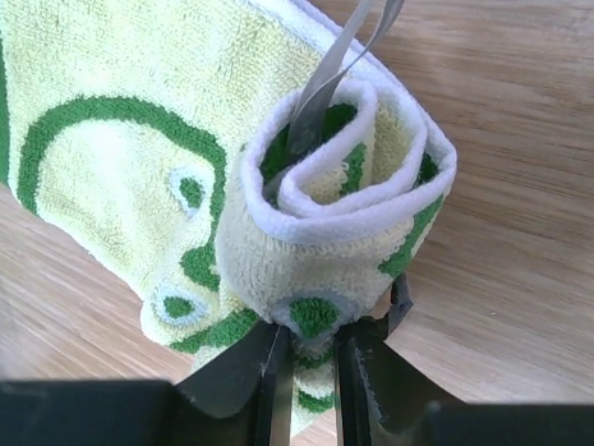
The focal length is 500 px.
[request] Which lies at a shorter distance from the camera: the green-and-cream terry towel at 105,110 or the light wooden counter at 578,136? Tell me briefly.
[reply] Going with the light wooden counter.
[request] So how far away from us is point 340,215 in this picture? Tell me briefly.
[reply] 9.8 cm from the camera.
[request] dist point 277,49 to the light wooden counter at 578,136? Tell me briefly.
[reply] 7.3 cm or so.
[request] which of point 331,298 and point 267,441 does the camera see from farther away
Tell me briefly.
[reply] Point 331,298.
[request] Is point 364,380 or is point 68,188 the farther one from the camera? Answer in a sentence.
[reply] Point 68,188 is the more distant one.
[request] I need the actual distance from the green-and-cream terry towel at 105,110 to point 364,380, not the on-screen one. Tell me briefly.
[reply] Estimated: 12.4 cm.
